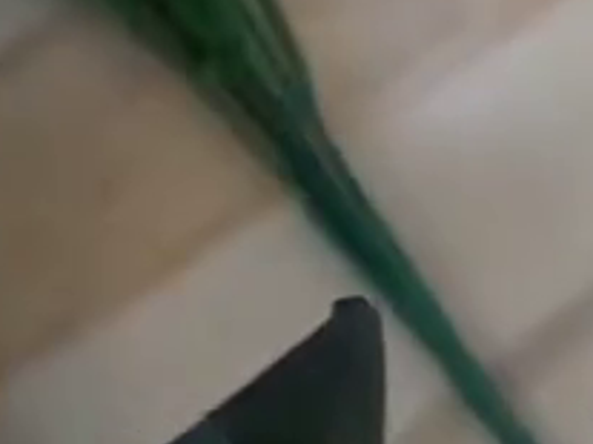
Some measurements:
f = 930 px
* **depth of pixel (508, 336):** 15.6 centimeters
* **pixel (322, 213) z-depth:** 15.0 centimeters
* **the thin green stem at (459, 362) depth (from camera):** 15.7 centimeters
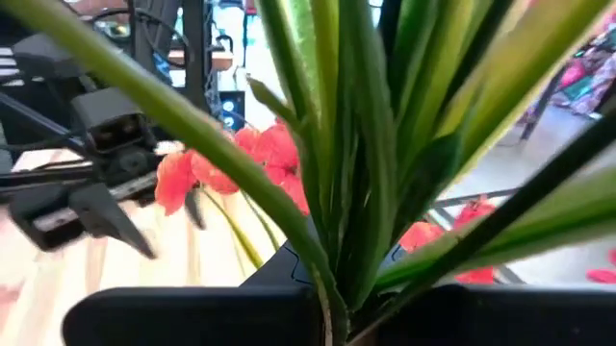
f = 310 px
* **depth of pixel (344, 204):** 7.3 centimeters
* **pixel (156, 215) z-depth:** 54.3 centimeters
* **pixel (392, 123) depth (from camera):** 6.6 centimeters
